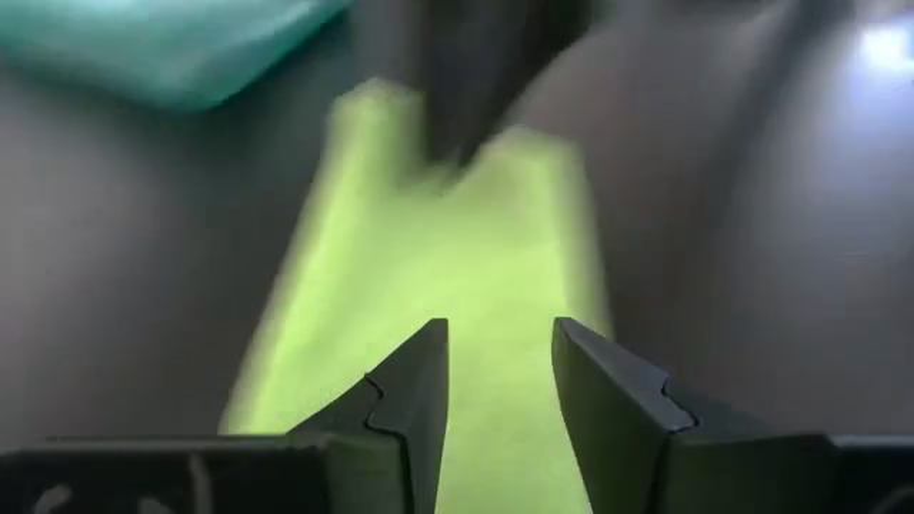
[INFO] the green cloth seen at x=420, y=247 lateral side vs the fingertips: left
[INFO] remaining gripper advance to the green cloth seen at x=420, y=247 (millimetres): 71
